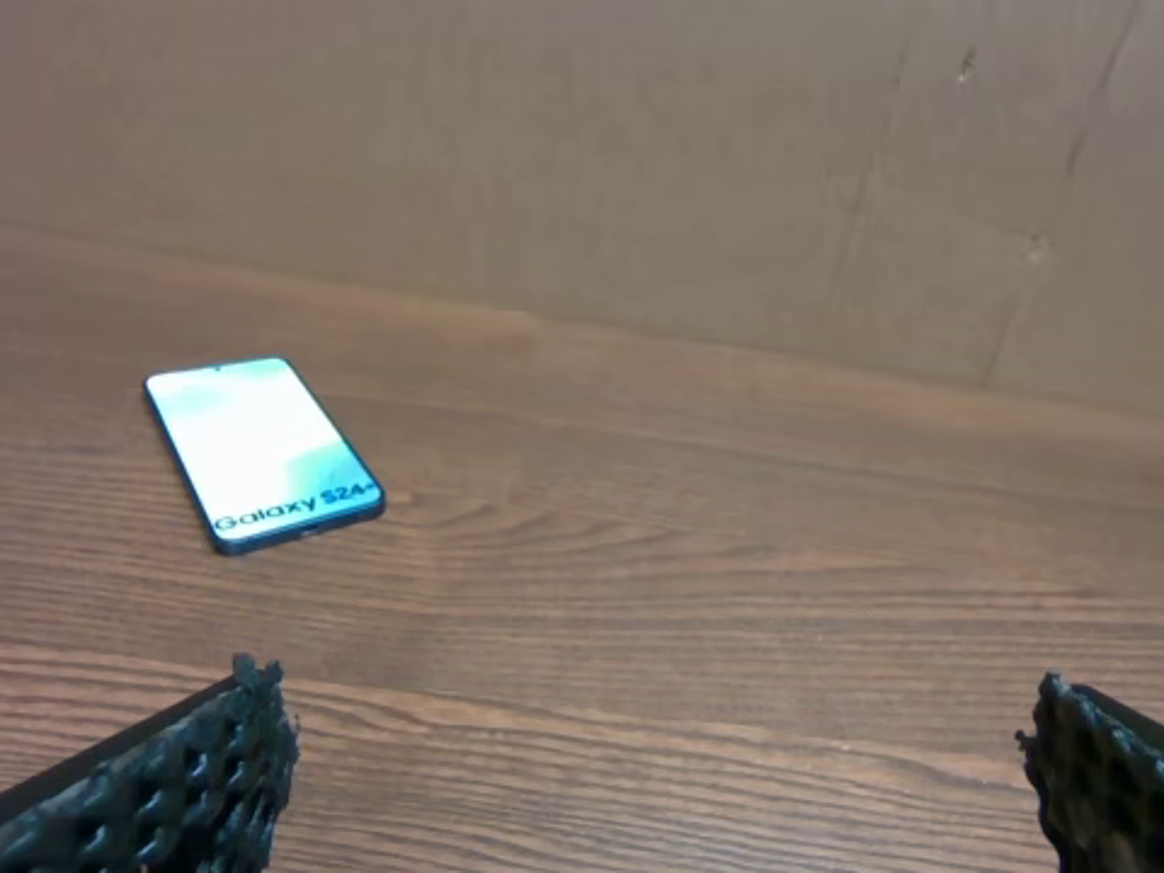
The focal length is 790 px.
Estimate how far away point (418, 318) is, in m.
0.573
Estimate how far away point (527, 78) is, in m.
0.544
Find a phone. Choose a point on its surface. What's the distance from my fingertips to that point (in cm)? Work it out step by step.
Where the fingertips would meet: pixel (661, 717), depth ≈ 9.5 cm
Phone: pixel (282, 483), depth ≈ 36.9 cm
Ahead = object depth - fingertip depth = 36.9 - 9.5 = 27.4 cm
Right of the fingertips ≈ -18.1 cm
Down from the fingertips ≈ -1.2 cm
Distance = √(ahead² + right² + down²) = √(27.4² + (-18.1)² + (-1.2)²) = 32.9 cm
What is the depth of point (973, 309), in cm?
62.1
